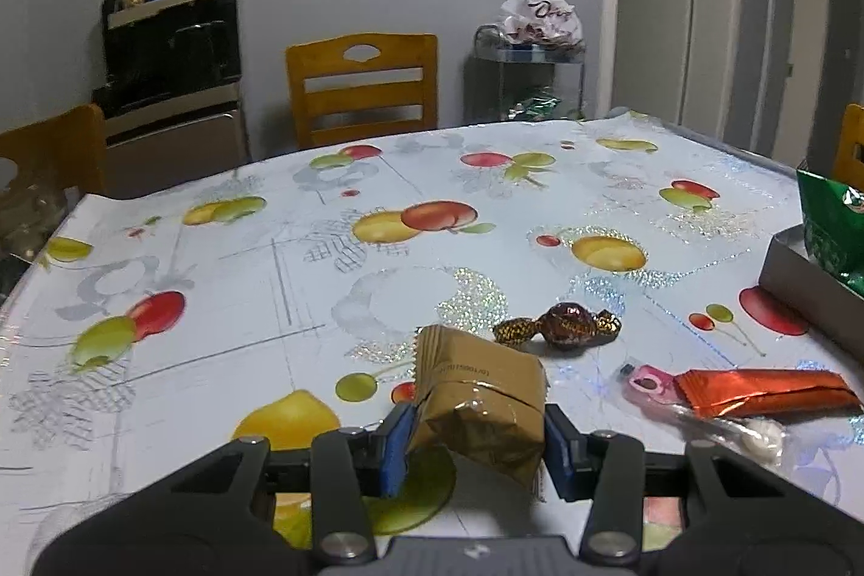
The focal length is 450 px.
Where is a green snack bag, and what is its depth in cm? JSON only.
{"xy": [857, 237], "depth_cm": 19.9}
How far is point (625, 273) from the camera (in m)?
0.29
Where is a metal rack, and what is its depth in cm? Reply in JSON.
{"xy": [528, 74], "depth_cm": 135.3}
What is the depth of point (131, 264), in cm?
29.6
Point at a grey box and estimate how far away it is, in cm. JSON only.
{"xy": [833, 298], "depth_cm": 21.7}
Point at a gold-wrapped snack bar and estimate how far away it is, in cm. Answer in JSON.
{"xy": [480, 402], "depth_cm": 13.3}
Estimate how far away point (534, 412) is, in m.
0.14
